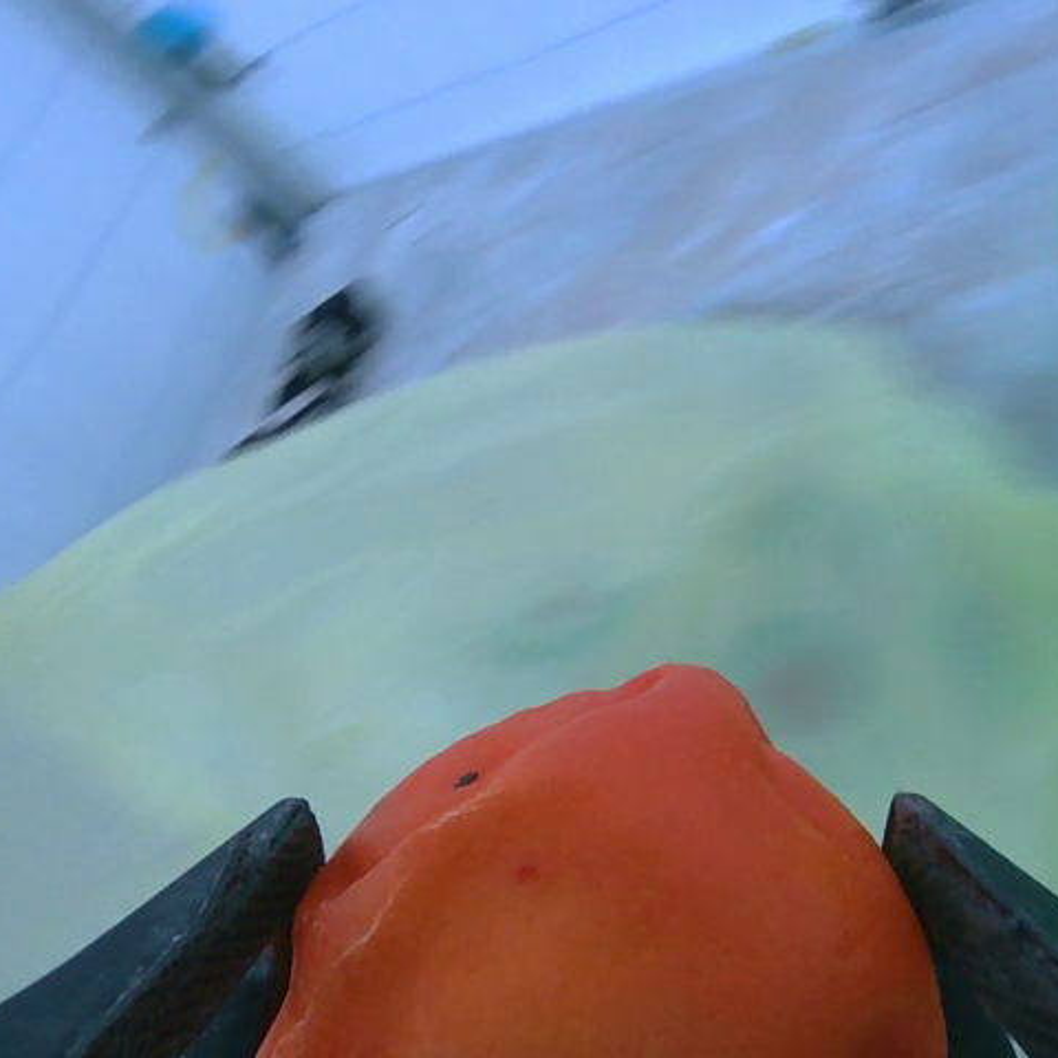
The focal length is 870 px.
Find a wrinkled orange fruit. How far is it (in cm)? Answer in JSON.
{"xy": [607, 880], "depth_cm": 7.0}
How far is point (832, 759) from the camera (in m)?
0.27
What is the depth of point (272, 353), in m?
0.70
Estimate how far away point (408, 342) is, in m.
0.58
